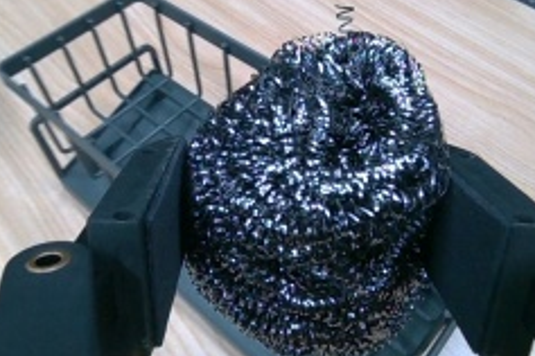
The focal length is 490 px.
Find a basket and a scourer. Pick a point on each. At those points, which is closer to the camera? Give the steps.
Basket: at (154, 70), depth ≈ 32.1 cm
Scourer: at (319, 149), depth ≈ 8.5 cm
Compare the depths: 8.5 < 32.1
Closer: scourer
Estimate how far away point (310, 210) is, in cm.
7.8
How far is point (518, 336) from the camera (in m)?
0.07
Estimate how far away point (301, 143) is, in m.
0.09
